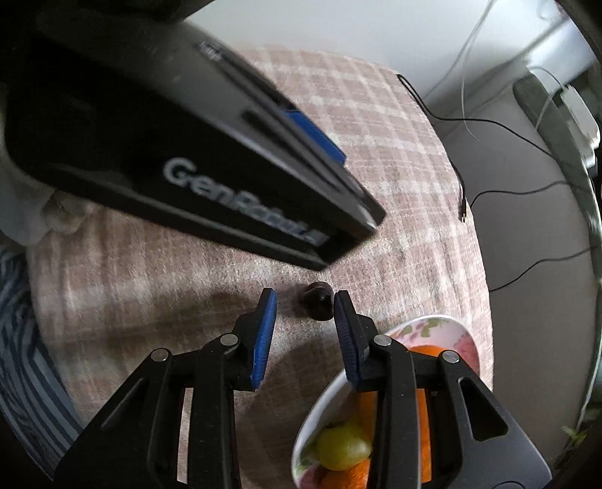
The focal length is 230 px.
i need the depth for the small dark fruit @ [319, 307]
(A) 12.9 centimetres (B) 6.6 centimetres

(A) 12.9 centimetres

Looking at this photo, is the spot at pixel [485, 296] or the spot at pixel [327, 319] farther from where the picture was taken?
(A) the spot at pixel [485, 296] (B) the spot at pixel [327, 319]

(A) the spot at pixel [485, 296]

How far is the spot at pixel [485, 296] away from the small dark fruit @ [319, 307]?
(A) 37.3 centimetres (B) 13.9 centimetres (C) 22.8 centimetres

(C) 22.8 centimetres

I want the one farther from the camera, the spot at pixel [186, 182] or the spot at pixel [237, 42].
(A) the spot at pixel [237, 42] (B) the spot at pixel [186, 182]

(A) the spot at pixel [237, 42]

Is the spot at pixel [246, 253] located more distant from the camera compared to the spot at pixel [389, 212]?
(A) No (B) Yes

(A) No

